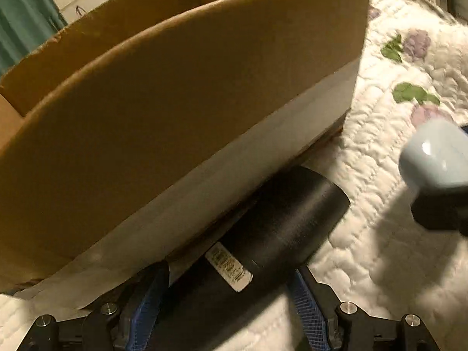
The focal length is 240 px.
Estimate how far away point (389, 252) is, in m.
0.093
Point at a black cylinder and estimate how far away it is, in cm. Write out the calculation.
Position in the image: (298, 206)
Endpoints: (204, 255), (257, 304)
Size in pixels = √((257 − 204)² + (304 − 255)²) = 72 px
Actual size ≈ 3.3 cm
Distance from the camera = focal length × actual size ÷ size in pixels = 240 × 3.3 ÷ 72 = 11.0 cm
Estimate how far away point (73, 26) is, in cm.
12.9
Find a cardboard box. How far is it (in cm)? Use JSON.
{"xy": [159, 107], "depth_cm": 5.4}
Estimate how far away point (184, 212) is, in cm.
9.2
